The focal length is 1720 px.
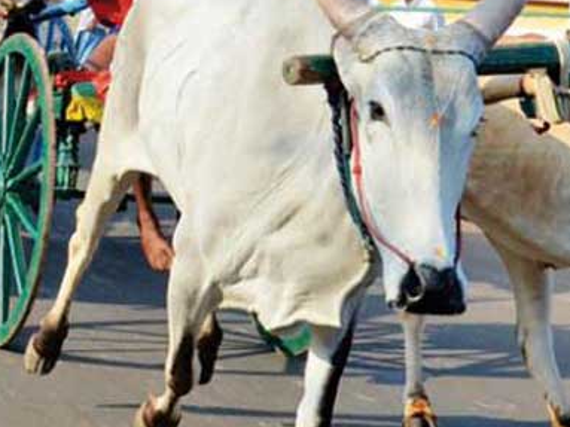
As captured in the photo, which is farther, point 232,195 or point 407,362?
point 407,362

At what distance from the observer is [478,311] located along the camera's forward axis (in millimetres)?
9384

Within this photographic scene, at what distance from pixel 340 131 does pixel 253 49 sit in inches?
29.9

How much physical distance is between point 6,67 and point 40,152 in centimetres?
45

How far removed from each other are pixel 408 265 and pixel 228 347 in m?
3.58

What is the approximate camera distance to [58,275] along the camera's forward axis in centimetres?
897

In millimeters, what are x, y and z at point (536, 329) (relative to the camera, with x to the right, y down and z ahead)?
(972, 449, 6679)

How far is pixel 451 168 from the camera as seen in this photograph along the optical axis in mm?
4434

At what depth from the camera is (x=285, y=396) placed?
7064 millimetres

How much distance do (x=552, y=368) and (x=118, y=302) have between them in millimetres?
2724

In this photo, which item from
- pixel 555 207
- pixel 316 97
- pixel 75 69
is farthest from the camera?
pixel 75 69

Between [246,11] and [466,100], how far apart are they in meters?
1.46

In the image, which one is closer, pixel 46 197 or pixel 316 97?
pixel 316 97

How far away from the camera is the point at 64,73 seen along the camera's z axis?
7.18m

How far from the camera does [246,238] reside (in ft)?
17.1

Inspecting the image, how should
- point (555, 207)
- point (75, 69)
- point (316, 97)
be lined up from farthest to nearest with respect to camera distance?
point (75, 69) > point (555, 207) > point (316, 97)

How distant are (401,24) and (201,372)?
7.50 feet

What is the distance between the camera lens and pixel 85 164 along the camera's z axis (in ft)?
44.2

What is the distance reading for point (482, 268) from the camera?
10885mm

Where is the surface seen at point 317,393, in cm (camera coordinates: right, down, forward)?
(10, 54, 520)

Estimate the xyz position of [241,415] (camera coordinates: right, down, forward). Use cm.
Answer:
(-17, 79, 668)

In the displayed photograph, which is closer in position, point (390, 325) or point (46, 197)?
point (46, 197)

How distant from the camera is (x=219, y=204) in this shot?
5258 mm
